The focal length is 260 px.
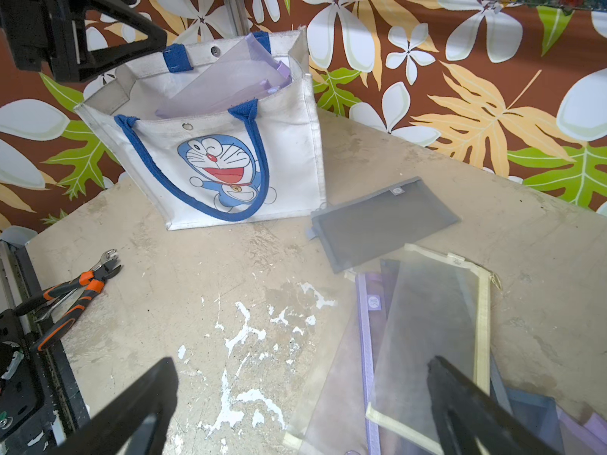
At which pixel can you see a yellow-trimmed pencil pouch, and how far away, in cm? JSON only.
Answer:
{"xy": [434, 322], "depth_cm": 32.0}

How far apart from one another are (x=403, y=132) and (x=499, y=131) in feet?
0.596

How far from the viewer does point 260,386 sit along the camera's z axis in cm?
33.2

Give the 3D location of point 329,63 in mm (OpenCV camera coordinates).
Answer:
(63, -365, 610)

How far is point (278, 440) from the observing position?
0.299 m

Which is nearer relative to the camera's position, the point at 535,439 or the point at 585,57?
the point at 535,439

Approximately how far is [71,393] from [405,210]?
576mm

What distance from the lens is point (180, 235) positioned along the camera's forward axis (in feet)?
1.622

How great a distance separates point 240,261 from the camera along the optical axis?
44.4 cm

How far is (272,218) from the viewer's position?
0.488 meters

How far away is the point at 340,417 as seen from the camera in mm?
299

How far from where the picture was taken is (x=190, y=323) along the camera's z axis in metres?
0.391

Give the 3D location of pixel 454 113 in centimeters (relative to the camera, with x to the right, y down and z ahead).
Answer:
(29.1, -20.4, 49.4)

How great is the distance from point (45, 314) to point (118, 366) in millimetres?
185

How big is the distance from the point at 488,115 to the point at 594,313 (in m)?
0.319

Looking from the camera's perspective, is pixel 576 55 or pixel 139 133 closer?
pixel 139 133

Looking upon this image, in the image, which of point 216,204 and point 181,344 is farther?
point 216,204

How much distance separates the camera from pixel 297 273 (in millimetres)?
419
